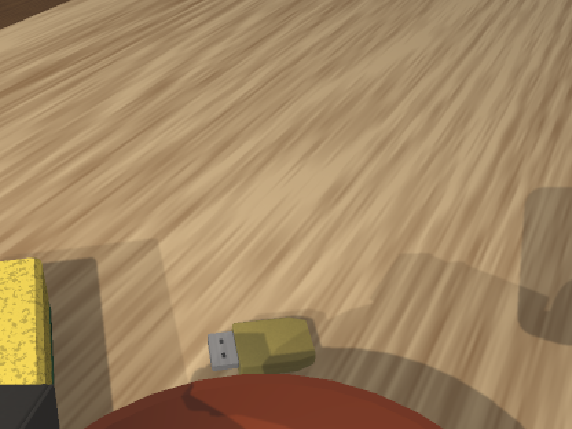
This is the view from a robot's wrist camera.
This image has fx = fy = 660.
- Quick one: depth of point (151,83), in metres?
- I'd estimate 0.370 metres.
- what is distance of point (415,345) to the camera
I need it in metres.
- Roughly 0.245 metres.
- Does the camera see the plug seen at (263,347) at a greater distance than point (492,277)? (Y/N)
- N
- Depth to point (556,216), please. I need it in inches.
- About 12.4 inches.
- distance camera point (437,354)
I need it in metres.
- The camera is 0.243 metres from point (437,354).
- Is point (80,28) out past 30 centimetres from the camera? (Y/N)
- Y
